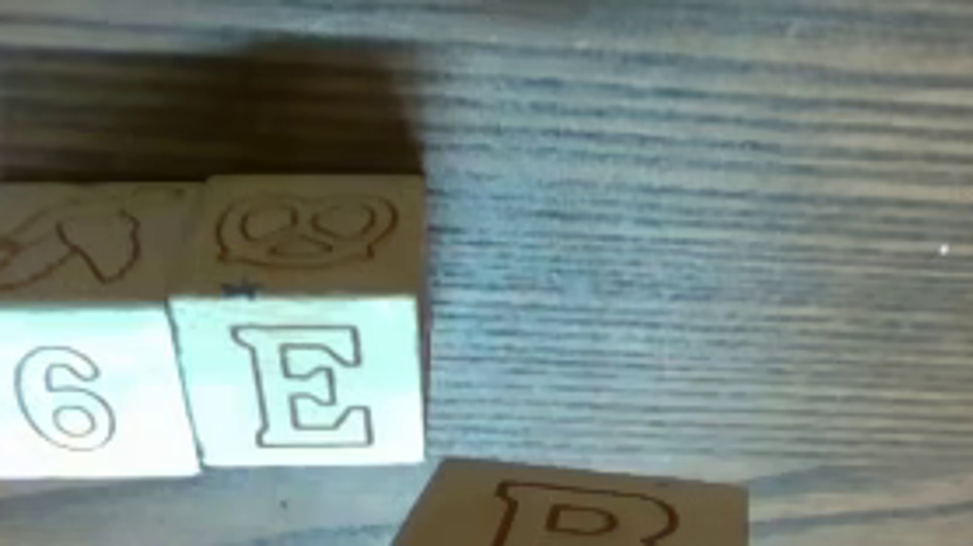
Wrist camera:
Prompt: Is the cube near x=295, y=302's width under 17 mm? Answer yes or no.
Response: no

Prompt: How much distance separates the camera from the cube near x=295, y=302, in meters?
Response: 0.138 m

